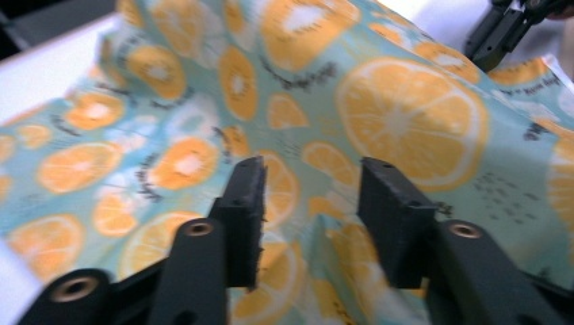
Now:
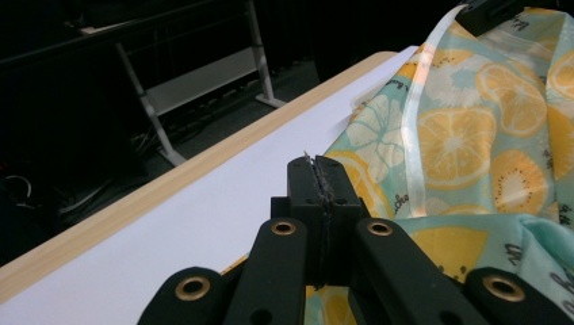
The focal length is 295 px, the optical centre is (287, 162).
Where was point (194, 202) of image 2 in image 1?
[14, 77]
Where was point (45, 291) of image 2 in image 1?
out of view
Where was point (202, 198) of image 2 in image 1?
[24, 73]
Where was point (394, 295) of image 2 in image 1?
on the gripper
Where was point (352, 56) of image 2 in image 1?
out of view
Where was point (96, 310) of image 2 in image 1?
out of view
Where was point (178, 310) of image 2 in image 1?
on the gripper
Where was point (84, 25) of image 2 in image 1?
out of view
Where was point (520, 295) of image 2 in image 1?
on the gripper
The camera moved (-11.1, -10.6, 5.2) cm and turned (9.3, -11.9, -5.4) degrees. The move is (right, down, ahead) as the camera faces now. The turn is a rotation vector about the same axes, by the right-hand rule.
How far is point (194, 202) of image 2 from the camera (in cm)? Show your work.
Match in image 1: (14, 77)
Lens distortion: small
With the camera's turn undone = (14, 77) rotated by (-9.3, 11.9, 5.4) degrees = (122, 117)
Shift in y = 117 - 202 = -85 px
Pixels from centre = 117 - 162 = -45 px
Depth = (focal length × move down - pixels from centre × move ahead) / shift = (295 × (-10.6) - (-45) × 5.2) / (-85) = (-3127 - (-234)) / (-85) = -2893 / (-85) = 34.0 cm
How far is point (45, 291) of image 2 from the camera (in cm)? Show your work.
Match in image 1: out of view, so can't triangulate
Depth by eye ≈ 27.0 cm
